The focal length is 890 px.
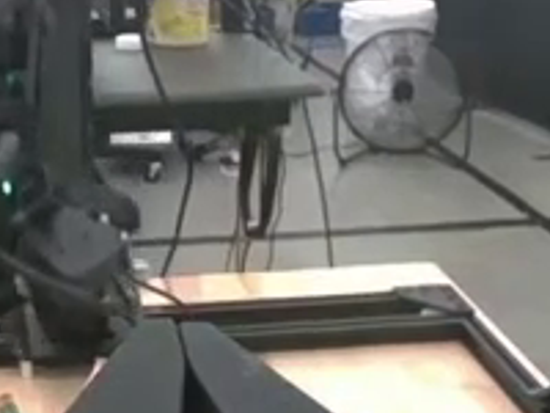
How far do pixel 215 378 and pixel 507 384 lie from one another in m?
0.745

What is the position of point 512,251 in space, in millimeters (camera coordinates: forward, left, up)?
(3290, -788, -155)

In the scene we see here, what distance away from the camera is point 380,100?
167.76 inches

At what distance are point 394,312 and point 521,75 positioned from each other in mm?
3738

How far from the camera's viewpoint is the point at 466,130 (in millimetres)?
4467

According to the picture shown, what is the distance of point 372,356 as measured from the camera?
0.835 m

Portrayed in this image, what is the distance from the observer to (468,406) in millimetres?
765

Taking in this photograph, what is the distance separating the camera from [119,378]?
84 millimetres

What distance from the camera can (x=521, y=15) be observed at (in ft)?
14.302

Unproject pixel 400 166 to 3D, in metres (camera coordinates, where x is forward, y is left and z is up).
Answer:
(4.072, -0.515, 0.175)

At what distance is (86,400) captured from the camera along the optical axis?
0.258 ft

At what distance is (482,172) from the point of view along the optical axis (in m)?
3.983

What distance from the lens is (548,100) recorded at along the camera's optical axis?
4.312 m

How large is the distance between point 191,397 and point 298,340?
77.0cm

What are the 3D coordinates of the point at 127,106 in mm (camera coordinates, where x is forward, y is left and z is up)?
(1234, 208, 141)
